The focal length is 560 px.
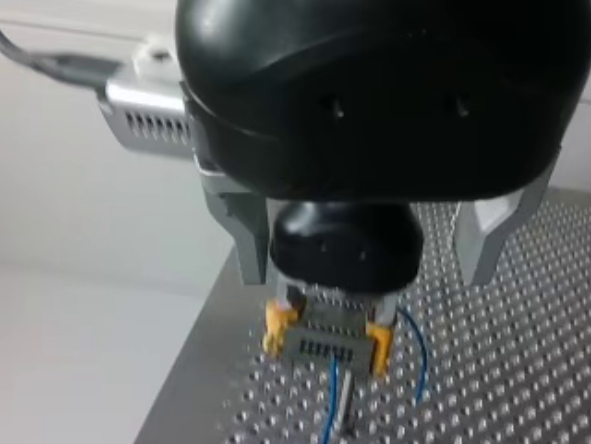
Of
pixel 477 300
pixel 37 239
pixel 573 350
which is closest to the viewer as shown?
pixel 573 350

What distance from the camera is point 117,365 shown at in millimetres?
1362

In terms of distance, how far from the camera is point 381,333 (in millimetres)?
296

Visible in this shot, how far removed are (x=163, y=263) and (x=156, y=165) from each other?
11.75 inches

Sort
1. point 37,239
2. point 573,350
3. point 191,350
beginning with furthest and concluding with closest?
point 37,239, point 573,350, point 191,350

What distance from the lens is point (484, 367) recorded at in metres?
0.460

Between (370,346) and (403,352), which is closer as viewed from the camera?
(370,346)

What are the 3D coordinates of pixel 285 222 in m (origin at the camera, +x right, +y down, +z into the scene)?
(-0.005, 0.000, 0.255)

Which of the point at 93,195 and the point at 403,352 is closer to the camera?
the point at 403,352

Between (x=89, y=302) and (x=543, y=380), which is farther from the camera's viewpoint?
(x=89, y=302)

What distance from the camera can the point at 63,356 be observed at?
1370 millimetres

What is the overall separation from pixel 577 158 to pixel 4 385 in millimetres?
1377

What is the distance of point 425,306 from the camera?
529 millimetres

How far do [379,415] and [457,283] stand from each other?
209mm

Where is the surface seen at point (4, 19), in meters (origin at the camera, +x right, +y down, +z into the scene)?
(-0.663, -0.462, 1.328)

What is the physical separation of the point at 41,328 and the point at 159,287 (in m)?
0.319

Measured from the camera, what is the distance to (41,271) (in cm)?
165.3

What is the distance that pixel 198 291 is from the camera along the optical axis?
5.315ft

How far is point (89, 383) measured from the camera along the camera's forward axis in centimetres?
130.4

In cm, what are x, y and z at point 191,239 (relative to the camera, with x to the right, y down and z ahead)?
(-28.3, 4.8, 154.1)

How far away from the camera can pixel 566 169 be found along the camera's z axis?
1256 millimetres

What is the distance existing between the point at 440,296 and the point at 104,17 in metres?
1.075

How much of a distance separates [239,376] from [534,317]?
0.961 ft
